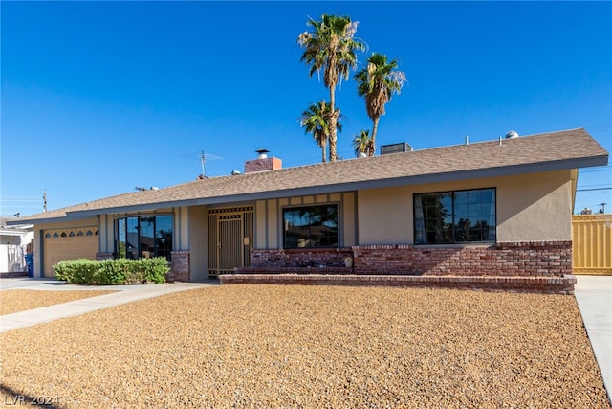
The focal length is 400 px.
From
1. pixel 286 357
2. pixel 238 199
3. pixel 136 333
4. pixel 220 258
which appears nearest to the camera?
pixel 286 357

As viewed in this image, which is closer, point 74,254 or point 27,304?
point 27,304

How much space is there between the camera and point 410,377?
4.04m

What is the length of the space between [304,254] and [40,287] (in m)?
9.08

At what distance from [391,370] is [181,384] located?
2223 mm

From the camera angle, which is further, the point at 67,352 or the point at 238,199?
the point at 238,199

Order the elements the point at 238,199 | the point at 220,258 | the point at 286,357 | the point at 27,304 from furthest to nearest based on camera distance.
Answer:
the point at 220,258, the point at 238,199, the point at 27,304, the point at 286,357

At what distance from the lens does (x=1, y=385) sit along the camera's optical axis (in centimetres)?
440

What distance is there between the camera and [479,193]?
10195mm

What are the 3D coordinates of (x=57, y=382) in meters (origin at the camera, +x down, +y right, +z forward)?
(1.96, -2.73, 4.37)

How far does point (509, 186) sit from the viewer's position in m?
9.82

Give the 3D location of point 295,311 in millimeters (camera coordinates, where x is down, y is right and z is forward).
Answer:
(1990, -187, 7387)

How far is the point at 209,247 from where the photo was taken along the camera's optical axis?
15.4 meters

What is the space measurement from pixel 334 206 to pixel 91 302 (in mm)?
7183

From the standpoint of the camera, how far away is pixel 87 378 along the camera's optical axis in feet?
14.6

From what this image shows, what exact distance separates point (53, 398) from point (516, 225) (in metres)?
9.66

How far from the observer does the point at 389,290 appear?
369 inches

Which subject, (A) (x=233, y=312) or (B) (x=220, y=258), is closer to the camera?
(A) (x=233, y=312)

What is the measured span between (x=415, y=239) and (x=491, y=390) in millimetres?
7332

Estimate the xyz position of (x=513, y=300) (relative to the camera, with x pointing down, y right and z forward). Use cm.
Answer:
(184, 399, 767)

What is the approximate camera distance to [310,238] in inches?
506

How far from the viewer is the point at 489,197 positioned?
10.1m

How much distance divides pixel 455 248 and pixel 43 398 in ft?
29.7
